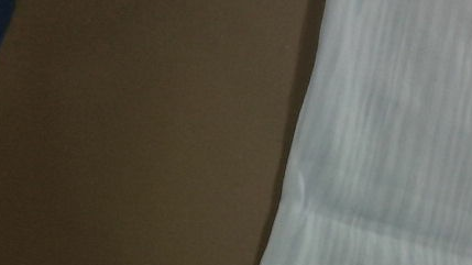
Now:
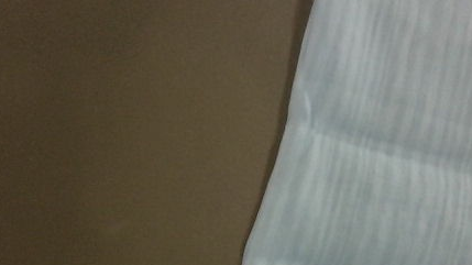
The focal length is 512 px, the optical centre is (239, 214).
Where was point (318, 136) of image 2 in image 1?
[311, 216]
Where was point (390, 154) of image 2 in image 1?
[380, 234]
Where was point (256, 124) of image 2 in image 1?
[250, 202]
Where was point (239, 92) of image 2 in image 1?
[233, 169]
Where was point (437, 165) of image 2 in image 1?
[426, 246]
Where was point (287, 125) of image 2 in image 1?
[280, 203]
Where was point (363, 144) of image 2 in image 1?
[355, 224]
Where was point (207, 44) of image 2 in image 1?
[202, 120]
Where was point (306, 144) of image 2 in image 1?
[299, 223]
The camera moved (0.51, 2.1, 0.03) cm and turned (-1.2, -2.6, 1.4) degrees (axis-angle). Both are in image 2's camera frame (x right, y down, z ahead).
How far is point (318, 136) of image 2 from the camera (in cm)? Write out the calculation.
Same point in image 1: (311, 216)
Lens distortion: small
Without the rotation = (311, 216) rotated by (1.2, 2.6, -1.4) degrees = (335, 203)
Shift in y = 203 - 136 = 67 px
Pixels from centre = 203 - 214 = -11 px
Depth = (focal length * move down - pixels from centre * move ahead) / shift = (512 * 2.1 - (-11) * 0.03) / 67 = (1075.2 - (-0.33)) / 67 = 1075.53 / 67 = 16.1 cm
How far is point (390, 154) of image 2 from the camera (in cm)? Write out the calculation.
Same point in image 1: (380, 234)
Lens distortion: small
Without the rotation = (380, 234) rotated by (1.2, 2.6, -1.4) degrees = (406, 220)
Shift in y = 220 - 154 = 66 px
Pixels from centre = 220 - 214 = 6 px
Depth = (focal length * move down - pixels from centre * move ahead) / shift = (512 * 2.1 - 6 * 0.03) / 66 = (1075.2 - 0.18) / 66 = 1075.02 / 66 = 16.3 cm
